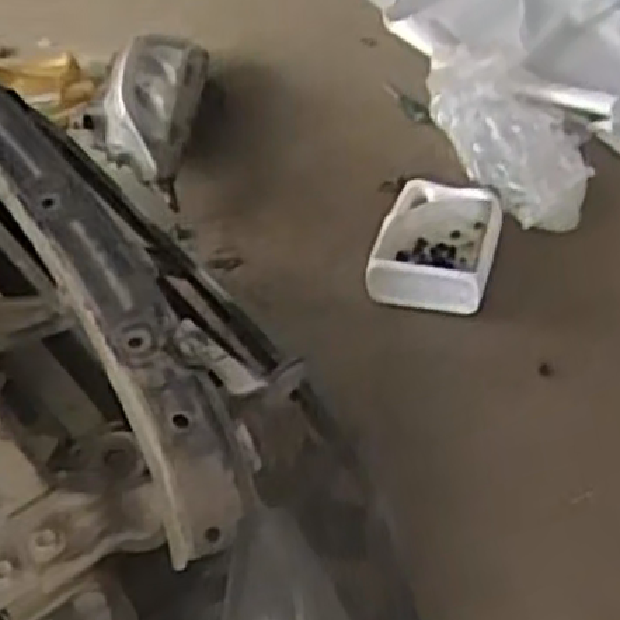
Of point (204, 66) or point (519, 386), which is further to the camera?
point (204, 66)

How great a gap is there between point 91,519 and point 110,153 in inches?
59.40

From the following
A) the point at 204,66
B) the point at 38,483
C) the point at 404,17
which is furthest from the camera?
the point at 404,17

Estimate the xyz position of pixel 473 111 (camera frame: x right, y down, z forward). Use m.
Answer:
(0.342, -0.414, 2.108)

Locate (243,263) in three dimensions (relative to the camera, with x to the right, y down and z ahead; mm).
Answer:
(-130, -92, 2025)

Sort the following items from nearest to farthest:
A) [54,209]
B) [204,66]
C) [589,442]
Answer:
[54,209] < [589,442] < [204,66]

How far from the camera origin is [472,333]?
5.916ft

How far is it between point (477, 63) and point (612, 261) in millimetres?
662

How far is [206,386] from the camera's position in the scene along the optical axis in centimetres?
68.6

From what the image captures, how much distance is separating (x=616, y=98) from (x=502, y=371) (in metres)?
0.775

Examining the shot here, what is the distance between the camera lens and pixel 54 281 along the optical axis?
77.6 centimetres

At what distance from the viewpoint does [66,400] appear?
72.8 centimetres

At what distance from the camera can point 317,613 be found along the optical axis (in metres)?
0.662

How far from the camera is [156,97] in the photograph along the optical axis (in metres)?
2.141

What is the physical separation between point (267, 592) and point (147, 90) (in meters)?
1.658

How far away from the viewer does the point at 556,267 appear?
1856 millimetres

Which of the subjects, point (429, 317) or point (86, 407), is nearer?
point (86, 407)

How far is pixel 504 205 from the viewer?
1.986 metres

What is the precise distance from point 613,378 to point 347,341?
0.482 m

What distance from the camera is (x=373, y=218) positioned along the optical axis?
2.079 metres

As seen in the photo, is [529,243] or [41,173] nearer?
[41,173]

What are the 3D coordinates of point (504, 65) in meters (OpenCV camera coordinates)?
(0.445, -0.560, 2.310)

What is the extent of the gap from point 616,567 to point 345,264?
820 millimetres
